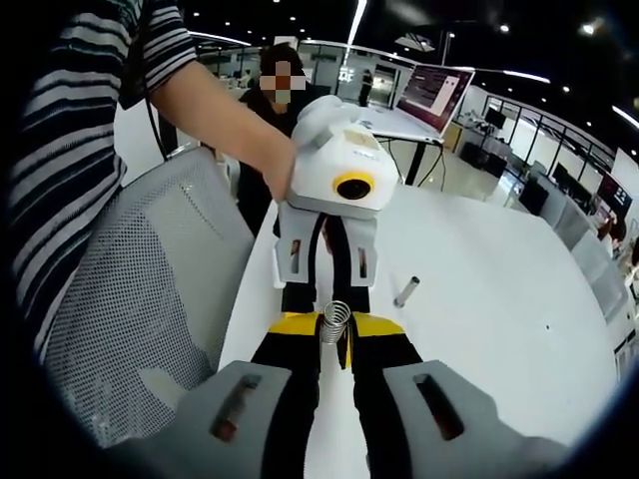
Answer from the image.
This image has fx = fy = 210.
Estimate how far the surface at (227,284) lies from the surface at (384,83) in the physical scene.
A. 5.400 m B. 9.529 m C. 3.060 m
A

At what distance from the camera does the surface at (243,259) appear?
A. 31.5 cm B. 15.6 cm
A

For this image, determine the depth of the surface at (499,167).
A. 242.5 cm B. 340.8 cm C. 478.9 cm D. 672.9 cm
B

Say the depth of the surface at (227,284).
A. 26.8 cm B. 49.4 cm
A

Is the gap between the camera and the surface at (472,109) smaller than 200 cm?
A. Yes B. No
B

